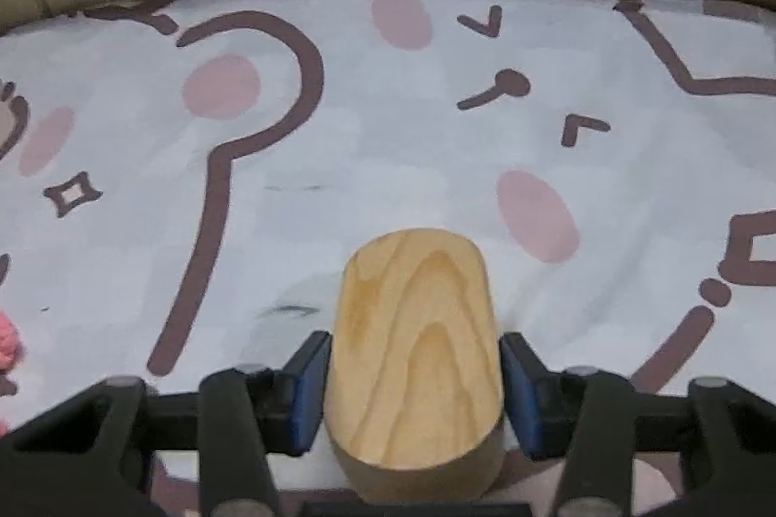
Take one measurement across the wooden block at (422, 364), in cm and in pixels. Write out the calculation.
Physical size ≈ 3.6 cm
Edge pixels: (329, 367), (498, 363)
Size in the image = √((498 - 329)² + (367 - 363)²) = 169 px
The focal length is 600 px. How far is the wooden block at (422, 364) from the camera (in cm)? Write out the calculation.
Depth = focal length · physical size / size in the image = 600 · 3.6 / 169 = 12.8 cm
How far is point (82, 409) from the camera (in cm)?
7.8
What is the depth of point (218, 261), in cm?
23.3
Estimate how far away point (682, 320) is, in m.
0.210
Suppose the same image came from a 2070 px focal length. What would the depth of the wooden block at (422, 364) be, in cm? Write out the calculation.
Depth = focal length · physical size / size in the image = 2070 · 3.6 / 169 = 44.1 cm
